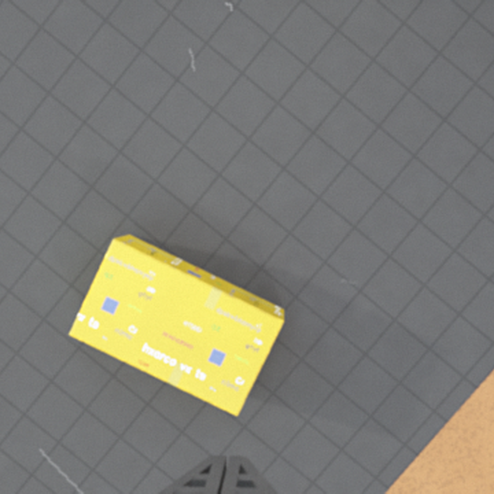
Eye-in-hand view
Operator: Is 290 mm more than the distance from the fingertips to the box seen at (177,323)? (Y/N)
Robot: Y
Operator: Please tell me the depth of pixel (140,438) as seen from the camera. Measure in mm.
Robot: 328 mm
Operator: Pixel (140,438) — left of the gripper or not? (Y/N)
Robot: Y
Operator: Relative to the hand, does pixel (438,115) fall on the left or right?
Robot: right
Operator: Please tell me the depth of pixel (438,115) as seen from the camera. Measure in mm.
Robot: 312 mm
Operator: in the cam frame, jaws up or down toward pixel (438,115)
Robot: up
